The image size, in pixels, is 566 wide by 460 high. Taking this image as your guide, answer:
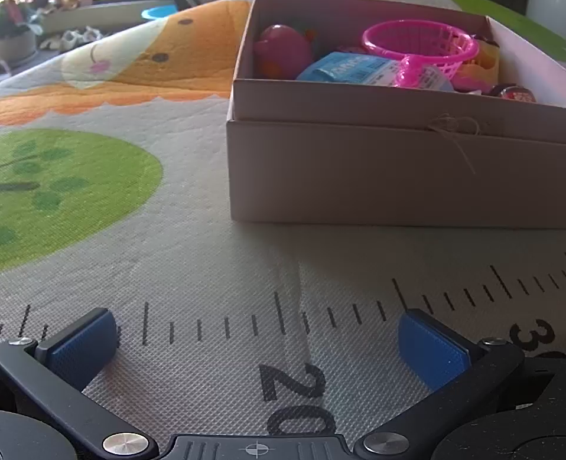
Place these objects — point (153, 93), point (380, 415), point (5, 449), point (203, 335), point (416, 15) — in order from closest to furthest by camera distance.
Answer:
point (5, 449) < point (380, 415) < point (203, 335) < point (416, 15) < point (153, 93)

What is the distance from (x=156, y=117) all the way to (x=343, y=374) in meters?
0.204

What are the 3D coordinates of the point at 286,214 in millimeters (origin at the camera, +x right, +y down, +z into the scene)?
(2, -7, 189)

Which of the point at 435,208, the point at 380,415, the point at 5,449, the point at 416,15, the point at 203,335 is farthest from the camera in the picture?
the point at 416,15

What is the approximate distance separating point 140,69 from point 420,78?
0.242 metres

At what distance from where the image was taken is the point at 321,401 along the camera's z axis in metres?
0.132

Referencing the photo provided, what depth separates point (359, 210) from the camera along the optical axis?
0.598 ft

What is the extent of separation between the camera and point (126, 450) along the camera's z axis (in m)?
0.060

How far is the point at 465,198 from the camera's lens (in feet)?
0.572

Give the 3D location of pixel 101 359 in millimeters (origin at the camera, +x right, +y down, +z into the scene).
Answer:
(-54, 40, 121)

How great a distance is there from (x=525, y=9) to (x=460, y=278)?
641 mm

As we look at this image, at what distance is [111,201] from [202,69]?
0.172 metres

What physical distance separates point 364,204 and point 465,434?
125mm

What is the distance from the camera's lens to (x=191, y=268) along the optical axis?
173 mm

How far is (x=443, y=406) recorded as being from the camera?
0.073m

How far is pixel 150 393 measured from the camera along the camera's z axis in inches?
5.09

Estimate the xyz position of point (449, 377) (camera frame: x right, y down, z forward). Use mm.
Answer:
(43, 38, 103)

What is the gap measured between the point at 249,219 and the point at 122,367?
87 mm

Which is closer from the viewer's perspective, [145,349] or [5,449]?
[5,449]

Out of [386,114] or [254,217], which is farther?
[254,217]

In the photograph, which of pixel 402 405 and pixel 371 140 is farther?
pixel 371 140

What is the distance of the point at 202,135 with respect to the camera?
0.254 meters

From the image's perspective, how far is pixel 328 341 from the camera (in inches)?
5.88
